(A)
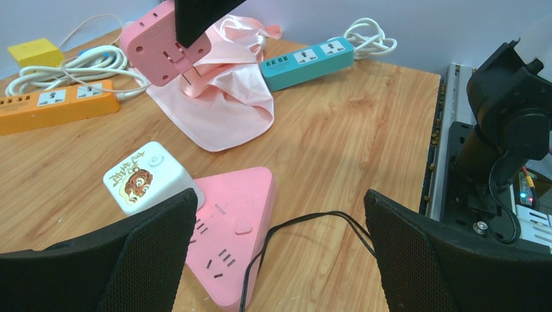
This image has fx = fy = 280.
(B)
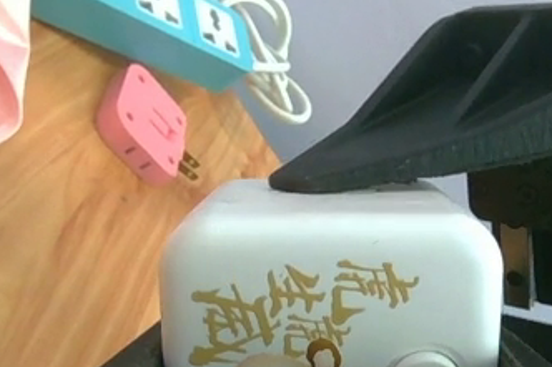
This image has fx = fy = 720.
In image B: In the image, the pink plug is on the left.
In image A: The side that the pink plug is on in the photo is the left.
